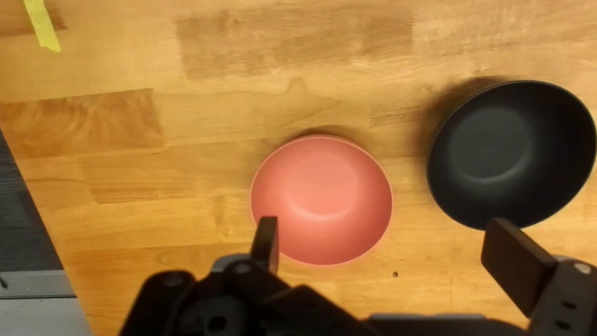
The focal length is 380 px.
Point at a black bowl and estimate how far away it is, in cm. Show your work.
Location: (514, 151)
Endpoints: (473, 97), (551, 215)
Apparent span = √((551 − 473)² + (215 − 97)²) = 141 px
Actual span ≈ 16.9 cm
Depth = focal length × actual span ÷ apparent span = 380 × 16.9 ÷ 141 = 45.5 cm
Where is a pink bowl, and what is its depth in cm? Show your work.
Location: (321, 198)
Endpoints: (280, 147), (365, 253)
Apparent span = √((365 − 280)² + (253 − 147)²) = 136 px
Actual span ≈ 17.4 cm
Depth = focal length × actual span ÷ apparent span = 380 × 17.4 ÷ 136 = 48.6 cm
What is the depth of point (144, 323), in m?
0.09
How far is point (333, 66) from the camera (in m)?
0.46
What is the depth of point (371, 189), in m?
0.50
